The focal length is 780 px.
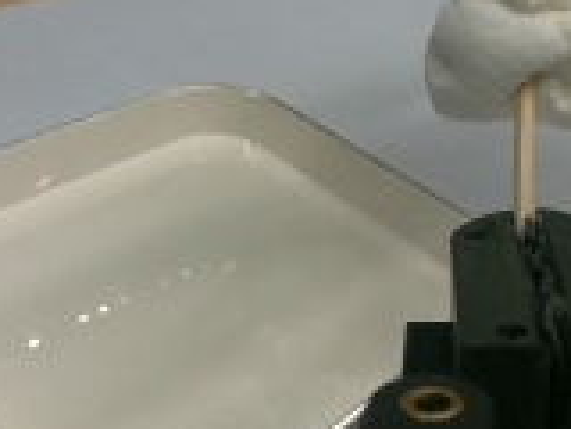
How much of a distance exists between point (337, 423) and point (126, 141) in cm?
14.2

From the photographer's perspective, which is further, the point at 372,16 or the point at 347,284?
the point at 372,16

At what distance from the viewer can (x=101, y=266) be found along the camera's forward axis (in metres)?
0.25

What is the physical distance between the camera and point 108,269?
25.3cm

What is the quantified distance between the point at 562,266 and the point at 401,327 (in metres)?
0.15

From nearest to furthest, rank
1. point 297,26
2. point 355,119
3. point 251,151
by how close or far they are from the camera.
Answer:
point 251,151 → point 355,119 → point 297,26

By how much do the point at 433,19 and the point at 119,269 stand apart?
0.24 meters

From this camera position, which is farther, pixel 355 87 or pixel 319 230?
pixel 355 87

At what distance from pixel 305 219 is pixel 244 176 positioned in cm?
3.2

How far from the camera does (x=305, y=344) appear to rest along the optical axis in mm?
228

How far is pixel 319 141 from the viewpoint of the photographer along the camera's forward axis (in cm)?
28.4

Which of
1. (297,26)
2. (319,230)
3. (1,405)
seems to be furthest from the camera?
(297,26)

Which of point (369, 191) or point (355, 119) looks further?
point (355, 119)

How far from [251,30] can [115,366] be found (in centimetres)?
21.3

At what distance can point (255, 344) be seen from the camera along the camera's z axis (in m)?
0.23

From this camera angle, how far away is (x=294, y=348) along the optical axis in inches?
8.94

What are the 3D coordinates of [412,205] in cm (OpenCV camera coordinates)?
(4.3, -0.3, 25.9)

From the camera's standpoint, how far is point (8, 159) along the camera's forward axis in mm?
271

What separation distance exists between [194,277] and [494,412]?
0.19 meters

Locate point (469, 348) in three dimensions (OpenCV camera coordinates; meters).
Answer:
(0.018, 0.013, 0.076)

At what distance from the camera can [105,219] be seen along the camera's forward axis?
271 mm

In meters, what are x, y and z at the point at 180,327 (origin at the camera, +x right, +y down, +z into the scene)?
(-0.029, 0.033, 0.234)

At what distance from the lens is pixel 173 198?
281mm
